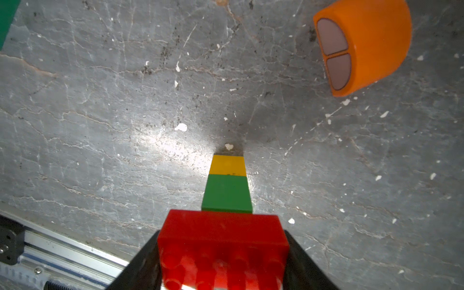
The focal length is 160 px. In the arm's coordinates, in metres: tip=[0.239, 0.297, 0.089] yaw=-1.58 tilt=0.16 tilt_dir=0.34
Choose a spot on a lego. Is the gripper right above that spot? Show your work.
Lego: pixel (220, 250)
Going straight down, the gripper lands at: (224, 238)
Gap right in the image ≈ -0.001 m
Gap up in the image ≈ 0.009 m (as if seen from straight overhead; perspective puts the point's pixel below the landing spot)
Image right, in the arm's axes = (cos(yaw), sin(yaw)) = (cos(-1.58), sin(-1.58)) = (-0.009, -1.000)
Image up, in the arm's axes = (-sin(yaw), cos(yaw)) = (1.000, -0.009)
Move = gap right * image right + gap up * image up = -0.001 * (-0.009, -1.000) + 0.009 * (1.000, -0.009) = (0.009, 0.001) m
Target = tip + move = (0.239, 0.297) + (0.009, 0.001) = (0.248, 0.298) m
Length of the move = sqrt(0.009^2 + 0.001^2) = 0.009 m
Lined up (within 0.02 m)? 0.009 < 0.02, so yes
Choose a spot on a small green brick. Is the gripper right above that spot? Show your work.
Small green brick: pixel (226, 196)
Going straight down, the gripper lands at: (224, 238)
Gap right in the image ≈ 0.000 m
Gap up in the image ≈ 0.013 m
Image right, in the arm's axes = (cos(yaw), sin(yaw)) = (cos(-1.58), sin(-1.58)) = (-0.009, -1.000)
Image up, in the arm's axes = (-sin(yaw), cos(yaw)) = (1.000, -0.009)
Move = gap right * image right + gap up * image up = 0.000 * (-0.009, -1.000) + 0.013 * (1.000, -0.009) = (0.013, 0.000) m
Target = tip + move = (0.239, 0.297) + (0.013, 0.000) = (0.252, 0.297) m
Length of the move = sqrt(0.013^2 + 0.000^2) = 0.013 m
Lined up (within 0.02 m)? 0.013 < 0.02, so yes
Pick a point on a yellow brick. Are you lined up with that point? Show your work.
Yellow brick: pixel (226, 165)
Going straight down, the gripper lands at: (224, 238)
Gap right in the image ≈ -0.002 m
Gap up in the image ≈ 0.016 m
Image right, in the arm's axes = (cos(yaw), sin(yaw)) = (cos(-1.58), sin(-1.58)) = (-0.009, -1.000)
Image up, in the arm's axes = (-sin(yaw), cos(yaw)) = (1.000, -0.009)
Move = gap right * image right + gap up * image up = -0.002 * (-0.009, -1.000) + 0.016 * (1.000, -0.009) = (0.016, 0.002) m
Target = tip + move = (0.239, 0.297) + (0.016, 0.002) = (0.255, 0.299) m
Length of the move = sqrt(0.016^2 + 0.002^2) = 0.016 m
Lined up (within 0.02 m)? 0.016 < 0.02, so yes
